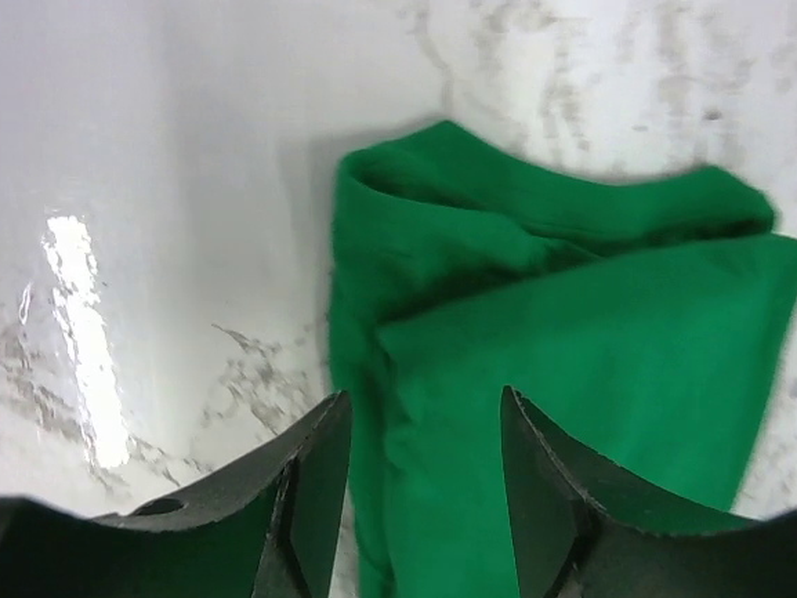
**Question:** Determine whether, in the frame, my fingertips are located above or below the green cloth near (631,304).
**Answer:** Below.

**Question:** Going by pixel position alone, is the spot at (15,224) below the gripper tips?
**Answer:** No.

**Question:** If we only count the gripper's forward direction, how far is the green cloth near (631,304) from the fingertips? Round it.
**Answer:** 5 centimetres.

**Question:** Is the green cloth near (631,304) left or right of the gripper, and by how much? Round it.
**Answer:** Right by 7 centimetres.

